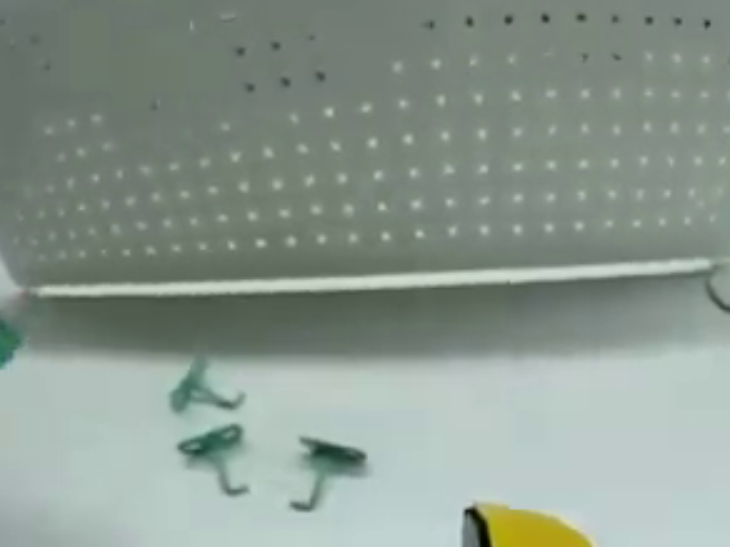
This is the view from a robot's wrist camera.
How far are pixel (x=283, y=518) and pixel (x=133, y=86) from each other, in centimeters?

31.3 cm

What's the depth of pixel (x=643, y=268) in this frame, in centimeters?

40.9 cm

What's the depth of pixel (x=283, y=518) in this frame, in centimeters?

28.3 cm

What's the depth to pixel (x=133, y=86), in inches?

13.5 in

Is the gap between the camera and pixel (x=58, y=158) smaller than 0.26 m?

No

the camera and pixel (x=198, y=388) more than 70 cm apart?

No

